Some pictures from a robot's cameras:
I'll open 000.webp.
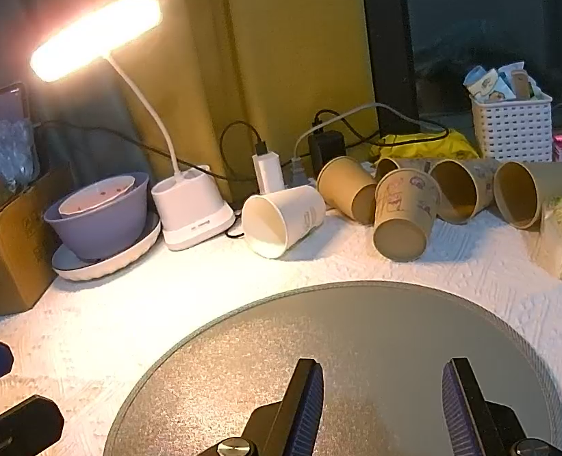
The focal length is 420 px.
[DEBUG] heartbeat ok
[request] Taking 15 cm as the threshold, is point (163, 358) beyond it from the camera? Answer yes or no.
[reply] yes
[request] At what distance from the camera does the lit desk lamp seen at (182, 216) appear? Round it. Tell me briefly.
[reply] Looks like 59 cm.
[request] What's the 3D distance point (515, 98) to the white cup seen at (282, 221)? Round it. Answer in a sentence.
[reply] I get 34 cm.
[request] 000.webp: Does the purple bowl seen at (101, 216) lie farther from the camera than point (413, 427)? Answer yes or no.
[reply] yes
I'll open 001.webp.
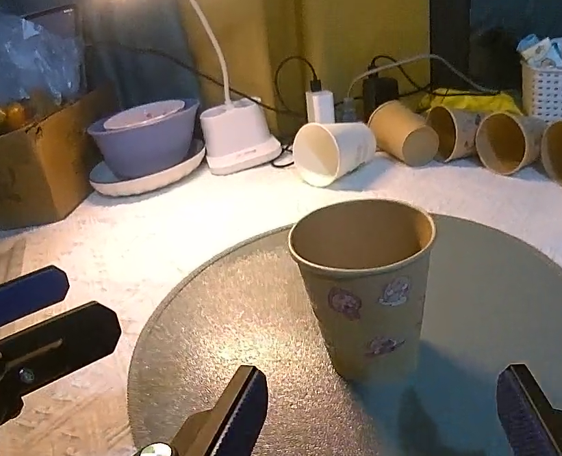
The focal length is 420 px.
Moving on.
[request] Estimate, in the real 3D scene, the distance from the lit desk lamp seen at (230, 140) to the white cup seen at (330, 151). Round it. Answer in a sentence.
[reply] They're about 19 cm apart.
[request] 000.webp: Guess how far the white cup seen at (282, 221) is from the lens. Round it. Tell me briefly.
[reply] About 45 cm.
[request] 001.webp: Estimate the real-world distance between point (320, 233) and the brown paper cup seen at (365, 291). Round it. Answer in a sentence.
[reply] It comes to 6 cm.
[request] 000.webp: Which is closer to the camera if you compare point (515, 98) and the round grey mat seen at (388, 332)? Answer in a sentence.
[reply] The closer one is the round grey mat seen at (388, 332).
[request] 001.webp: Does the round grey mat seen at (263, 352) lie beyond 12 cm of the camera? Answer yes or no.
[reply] yes
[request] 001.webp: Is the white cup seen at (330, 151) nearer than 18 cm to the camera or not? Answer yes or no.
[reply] no
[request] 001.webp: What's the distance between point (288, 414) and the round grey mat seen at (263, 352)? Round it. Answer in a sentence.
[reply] I'd say 5 cm.
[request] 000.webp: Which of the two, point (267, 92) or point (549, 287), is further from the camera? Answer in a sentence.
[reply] It's point (267, 92).
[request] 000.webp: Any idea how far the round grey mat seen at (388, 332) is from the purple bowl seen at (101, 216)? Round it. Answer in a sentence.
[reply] That's roughly 39 cm.
